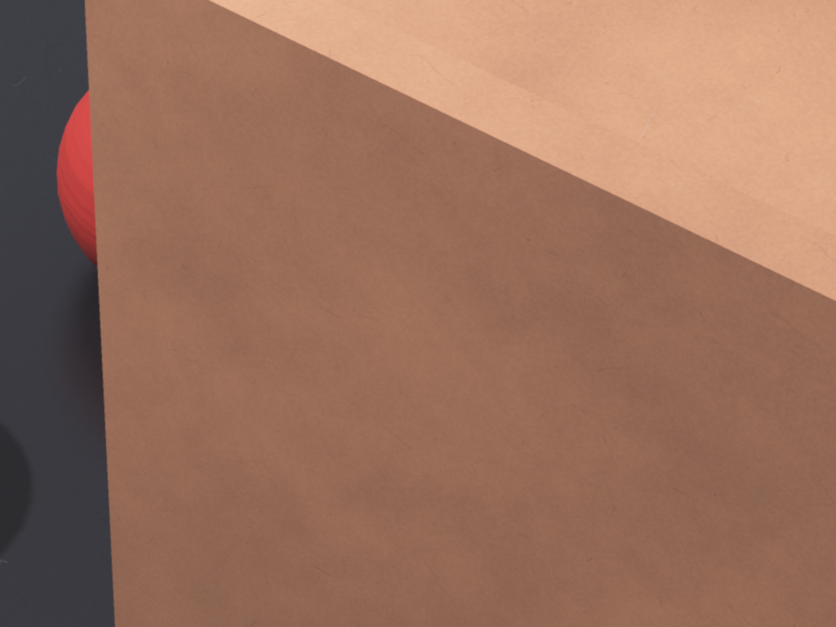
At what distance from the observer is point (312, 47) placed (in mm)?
568

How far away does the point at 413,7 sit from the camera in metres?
0.577

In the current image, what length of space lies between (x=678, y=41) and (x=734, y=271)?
0.174 ft

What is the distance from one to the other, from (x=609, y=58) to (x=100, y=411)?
39.7 cm

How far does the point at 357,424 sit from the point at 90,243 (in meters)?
0.324

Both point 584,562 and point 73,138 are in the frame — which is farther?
point 73,138

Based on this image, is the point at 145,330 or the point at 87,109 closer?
the point at 145,330

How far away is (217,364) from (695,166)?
0.132 meters

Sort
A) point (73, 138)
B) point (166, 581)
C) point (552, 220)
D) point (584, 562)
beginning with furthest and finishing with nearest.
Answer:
point (73, 138)
point (166, 581)
point (584, 562)
point (552, 220)

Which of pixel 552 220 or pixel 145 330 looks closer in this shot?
pixel 552 220

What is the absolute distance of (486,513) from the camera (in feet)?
2.045

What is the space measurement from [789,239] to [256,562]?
183 mm

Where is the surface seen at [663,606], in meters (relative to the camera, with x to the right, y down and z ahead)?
(0.046, 0.055, 0.609)

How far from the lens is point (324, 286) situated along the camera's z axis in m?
0.608

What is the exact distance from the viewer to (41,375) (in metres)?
0.947

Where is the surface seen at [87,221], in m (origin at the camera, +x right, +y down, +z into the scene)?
(-0.095, -0.026, 0.934)

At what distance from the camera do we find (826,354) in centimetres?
54.0

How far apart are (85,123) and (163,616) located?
9.94 inches

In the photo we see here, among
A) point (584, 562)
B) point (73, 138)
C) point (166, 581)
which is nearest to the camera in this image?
point (584, 562)

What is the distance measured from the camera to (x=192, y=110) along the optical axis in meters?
0.598

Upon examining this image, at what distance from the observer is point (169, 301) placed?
25.21 inches

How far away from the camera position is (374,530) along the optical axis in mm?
649

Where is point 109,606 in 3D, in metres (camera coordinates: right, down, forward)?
(-0.085, 0.081, 0.890)
